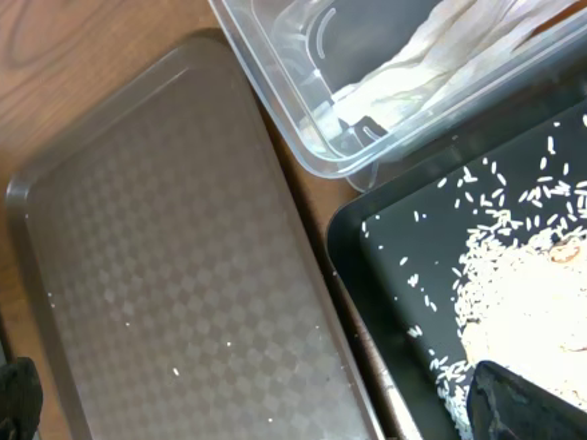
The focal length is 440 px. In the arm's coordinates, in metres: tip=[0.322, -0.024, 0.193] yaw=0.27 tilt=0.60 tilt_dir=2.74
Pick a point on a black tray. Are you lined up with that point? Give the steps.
Black tray: at (560, 91)
Going straight down, the gripper lands at: (401, 277)
Gap right in the image ≈ 0.076 m
Gap up in the image ≈ 0.102 m
Image right, in the arm's axes = (cos(yaw), sin(yaw)) = (cos(0.27), sin(0.27)) = (0.964, 0.267)
Image up, in the arm's axes = (-sin(yaw), cos(yaw)) = (-0.267, 0.964)
Move = gap right × image right + gap up × image up = 0.076 × (0.964, 0.267) + 0.102 × (-0.267, 0.964) = (0.046, 0.119) m
New position = tip + move = (0.322, -0.024) + (0.046, 0.119) = (0.368, 0.095) m
Distance to move = √(0.046² + 0.119²) = 0.128 m
Lined up (within 0.02 m)? 0.128 ≥ 0.02, so no
